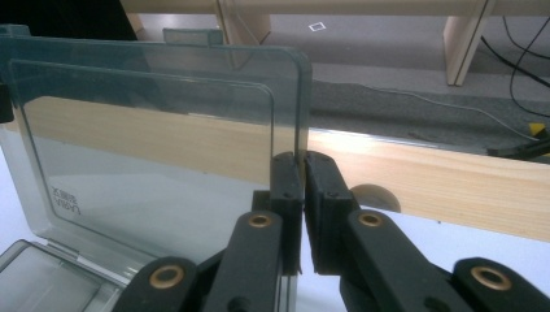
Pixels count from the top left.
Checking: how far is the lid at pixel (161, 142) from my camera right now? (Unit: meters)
~0.170 m.
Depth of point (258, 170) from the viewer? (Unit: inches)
~5.7 in.
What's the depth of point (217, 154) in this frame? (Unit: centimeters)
~15.7 cm.
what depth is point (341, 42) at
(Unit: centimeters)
~185.5 cm.
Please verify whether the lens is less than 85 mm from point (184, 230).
No.
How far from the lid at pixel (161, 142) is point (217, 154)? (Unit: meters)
~0.040 m.
